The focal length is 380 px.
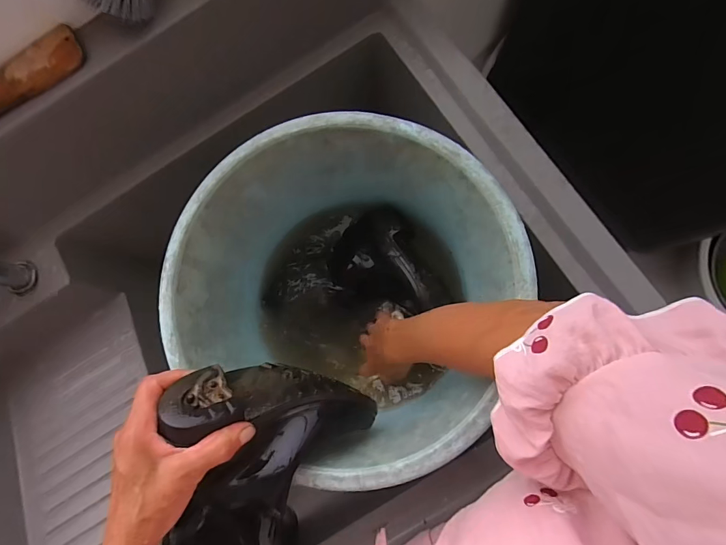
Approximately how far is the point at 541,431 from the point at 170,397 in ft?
0.829

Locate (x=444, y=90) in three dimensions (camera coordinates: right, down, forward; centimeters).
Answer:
(9.6, -21.5, 45.8)

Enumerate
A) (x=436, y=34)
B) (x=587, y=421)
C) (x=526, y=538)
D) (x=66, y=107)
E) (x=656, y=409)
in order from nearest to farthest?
(x=656, y=409) < (x=587, y=421) < (x=526, y=538) < (x=66, y=107) < (x=436, y=34)

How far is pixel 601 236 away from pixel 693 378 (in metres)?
0.283

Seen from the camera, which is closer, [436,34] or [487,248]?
[487,248]

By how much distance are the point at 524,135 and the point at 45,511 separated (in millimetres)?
729

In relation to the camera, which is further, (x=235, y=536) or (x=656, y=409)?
(x=235, y=536)

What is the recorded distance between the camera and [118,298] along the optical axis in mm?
535

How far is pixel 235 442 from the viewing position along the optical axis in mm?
285

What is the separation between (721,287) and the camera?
0.832 meters

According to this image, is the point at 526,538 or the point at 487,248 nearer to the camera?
the point at 526,538

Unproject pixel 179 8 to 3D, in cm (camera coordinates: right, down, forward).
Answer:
(-18.0, -25.9, 36.8)

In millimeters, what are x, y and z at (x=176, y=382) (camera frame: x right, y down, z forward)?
(-148, 87, 298)

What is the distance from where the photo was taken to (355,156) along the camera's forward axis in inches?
16.51

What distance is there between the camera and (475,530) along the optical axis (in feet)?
0.799

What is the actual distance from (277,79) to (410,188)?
8.78 inches

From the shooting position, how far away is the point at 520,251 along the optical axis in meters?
0.330

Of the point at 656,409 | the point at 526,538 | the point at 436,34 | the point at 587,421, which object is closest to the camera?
the point at 656,409

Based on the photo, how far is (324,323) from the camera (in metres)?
0.536

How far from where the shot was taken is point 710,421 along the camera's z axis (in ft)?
0.484

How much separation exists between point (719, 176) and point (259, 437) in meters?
0.883

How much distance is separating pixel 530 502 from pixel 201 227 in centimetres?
35.7

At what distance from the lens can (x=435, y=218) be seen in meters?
0.476
